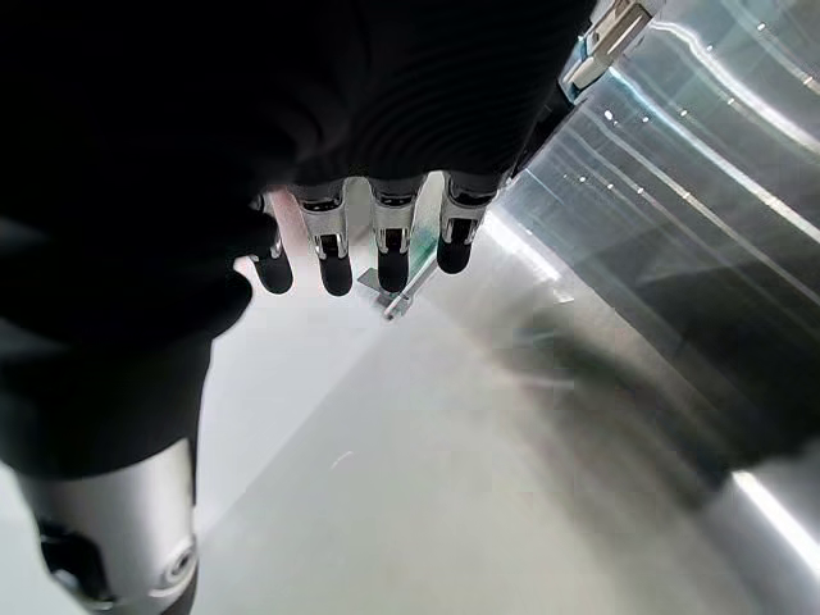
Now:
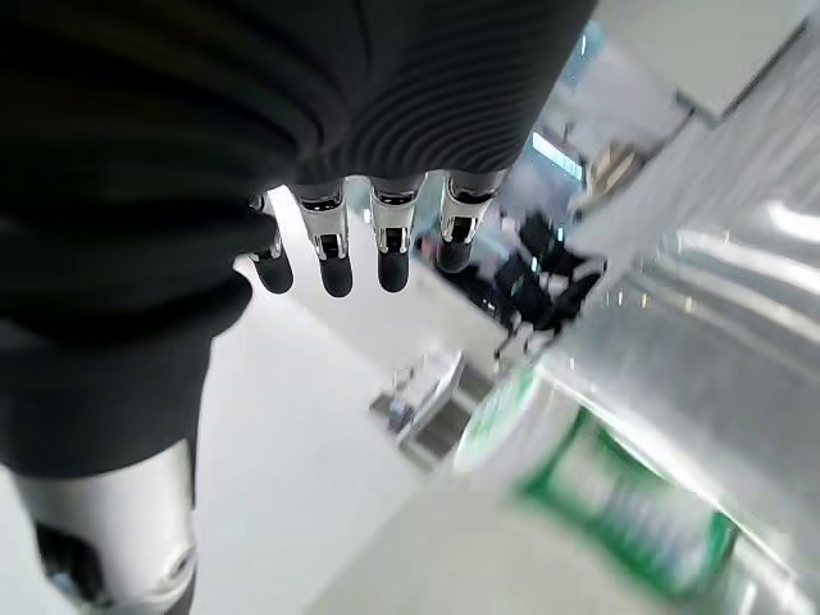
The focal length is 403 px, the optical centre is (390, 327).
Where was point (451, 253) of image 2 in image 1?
on the gripper
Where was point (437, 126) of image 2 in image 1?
on the gripper
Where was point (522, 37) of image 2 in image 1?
on the gripper
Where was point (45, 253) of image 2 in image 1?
on the gripper
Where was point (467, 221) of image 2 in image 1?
on the gripper
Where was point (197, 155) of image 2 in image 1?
on the gripper
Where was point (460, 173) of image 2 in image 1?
on the gripper
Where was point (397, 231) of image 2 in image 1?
on the gripper
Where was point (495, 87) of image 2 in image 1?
on the gripper
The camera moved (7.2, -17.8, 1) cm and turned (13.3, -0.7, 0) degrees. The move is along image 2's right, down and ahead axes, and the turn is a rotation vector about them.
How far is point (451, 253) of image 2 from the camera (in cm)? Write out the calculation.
Match in image 1: it moves with the camera, so can't triangulate
Depth ≈ 16.0 cm
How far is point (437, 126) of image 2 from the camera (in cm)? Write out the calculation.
Match in image 1: it moves with the camera, so can't triangulate
Depth ≈ 6.9 cm
